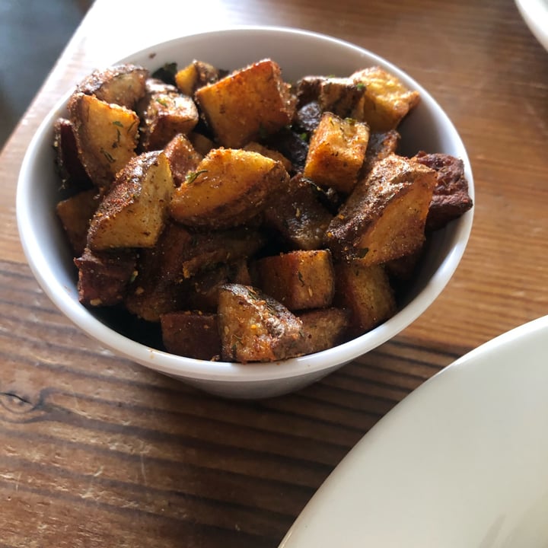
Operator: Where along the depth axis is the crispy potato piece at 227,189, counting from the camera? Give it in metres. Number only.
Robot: 0.211
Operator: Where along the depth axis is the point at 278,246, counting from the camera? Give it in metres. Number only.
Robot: 0.225
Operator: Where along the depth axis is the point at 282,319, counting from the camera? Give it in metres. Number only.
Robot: 0.200
